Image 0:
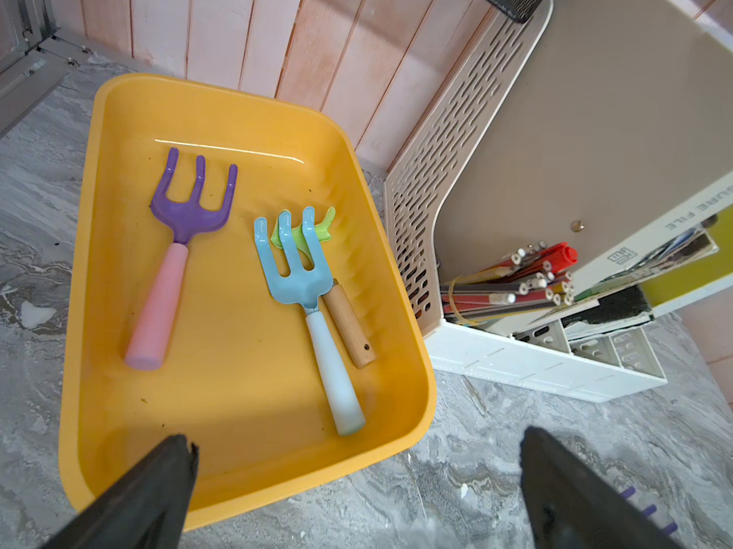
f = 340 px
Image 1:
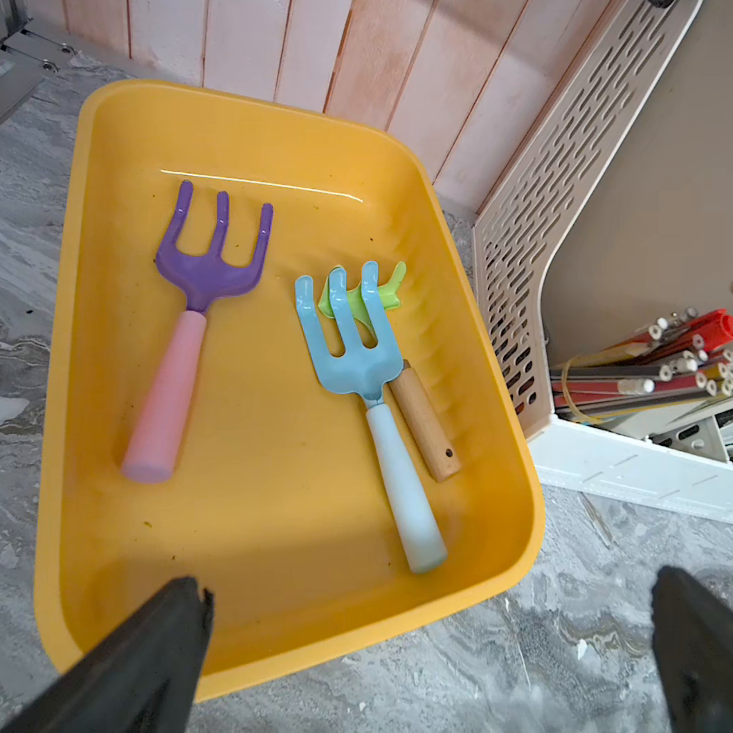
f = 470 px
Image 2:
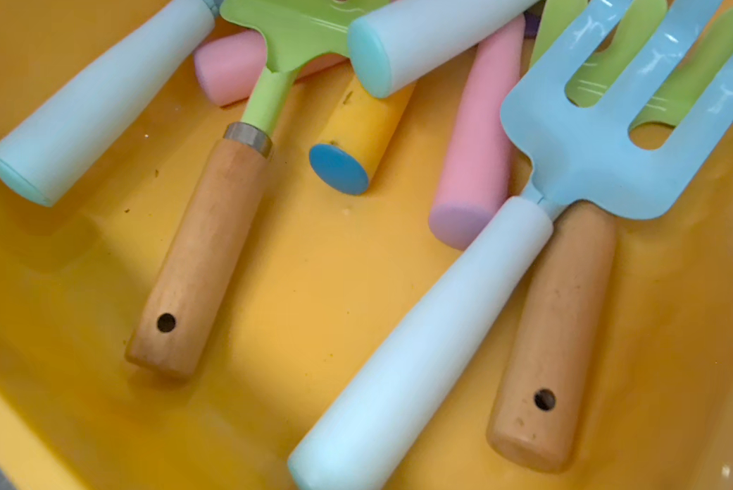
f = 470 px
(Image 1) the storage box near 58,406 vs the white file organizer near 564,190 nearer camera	The storage box
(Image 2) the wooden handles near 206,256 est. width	2.1 centimetres
